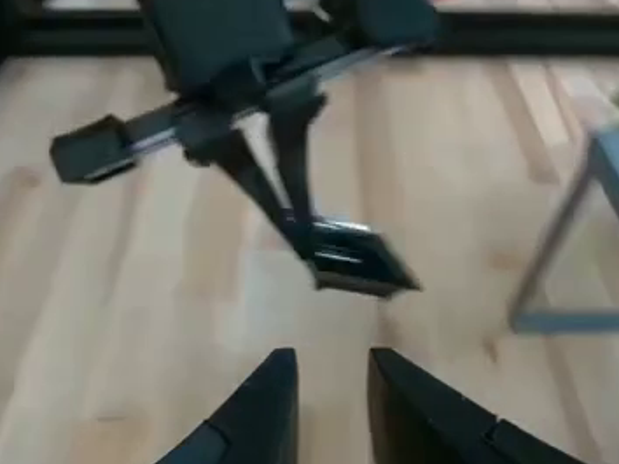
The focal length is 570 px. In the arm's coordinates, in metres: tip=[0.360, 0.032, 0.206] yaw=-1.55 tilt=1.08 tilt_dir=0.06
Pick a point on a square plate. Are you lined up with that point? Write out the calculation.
Square plate: at (359, 263)
Going straight down, the gripper lands: below the picture
Error right in the picture ≈ 0.016 m
Error up in the picture ≈ 0.139 m
Picture right, in the arm's axes = (cos(yaw), sin(yaw)) = (cos(-1.55), sin(-1.55)) = (0.021, -1.000)
Picture up, in the arm's axes = (-sin(yaw), cos(yaw)) = (1.000, 0.021)
Move = error right × picture right + error up × picture up = 0.016 × (0.021, -1.000) + 0.139 × (1.000, 0.021) = (0.139, -0.013) m
Goal = tip + move = (0.360, 0.032) + (0.139, -0.013) = (0.499, 0.019) m
Length of the move = √(0.139² + (-0.013)²) = 0.140 m
Lined up (within 0.02 m)? 0.140 ≥ 0.02, so no
